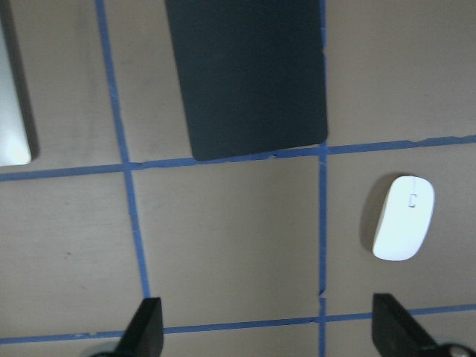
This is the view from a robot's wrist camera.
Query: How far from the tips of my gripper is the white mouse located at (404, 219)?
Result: 0.317 m
